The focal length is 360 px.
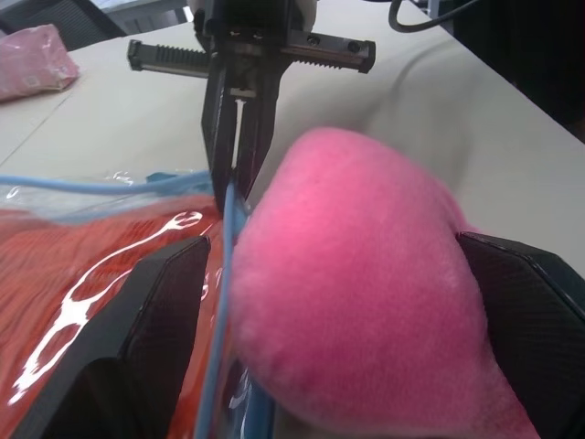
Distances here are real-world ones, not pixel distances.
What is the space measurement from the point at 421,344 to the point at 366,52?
0.15m

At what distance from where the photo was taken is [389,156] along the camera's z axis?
0.10 metres

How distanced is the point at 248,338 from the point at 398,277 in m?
0.03

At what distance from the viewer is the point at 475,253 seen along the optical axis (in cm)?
8.4

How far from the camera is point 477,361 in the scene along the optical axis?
7.5cm

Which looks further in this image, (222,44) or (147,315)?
(222,44)

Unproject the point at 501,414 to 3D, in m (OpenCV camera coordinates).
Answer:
(0.043, 0.040, 0.074)

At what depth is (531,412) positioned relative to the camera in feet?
0.21

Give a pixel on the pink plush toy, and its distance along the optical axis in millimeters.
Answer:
[366,303], 69 millimeters

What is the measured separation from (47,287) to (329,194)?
0.12 m

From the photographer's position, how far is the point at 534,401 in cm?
6.5

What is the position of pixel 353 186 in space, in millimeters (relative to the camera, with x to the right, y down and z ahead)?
(14, -8, 86)

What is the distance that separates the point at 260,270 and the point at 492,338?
0.05 m

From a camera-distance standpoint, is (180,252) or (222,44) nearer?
(180,252)

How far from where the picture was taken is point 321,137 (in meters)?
0.10

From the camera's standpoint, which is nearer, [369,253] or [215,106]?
[369,253]

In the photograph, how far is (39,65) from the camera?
0.46m

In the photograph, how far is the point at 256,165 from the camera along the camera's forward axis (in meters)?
0.17
